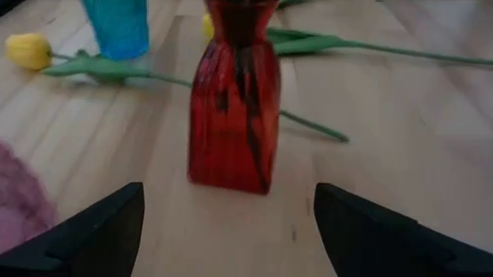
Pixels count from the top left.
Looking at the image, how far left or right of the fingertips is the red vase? 0.5 cm right
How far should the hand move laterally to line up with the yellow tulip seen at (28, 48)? 18.4 cm left
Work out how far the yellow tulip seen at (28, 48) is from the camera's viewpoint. 31.0 cm
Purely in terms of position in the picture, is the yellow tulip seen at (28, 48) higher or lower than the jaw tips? higher
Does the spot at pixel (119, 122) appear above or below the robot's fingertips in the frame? above
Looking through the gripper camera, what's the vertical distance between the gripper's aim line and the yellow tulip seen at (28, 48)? 3.7 cm up
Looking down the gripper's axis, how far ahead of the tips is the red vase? 6.4 cm
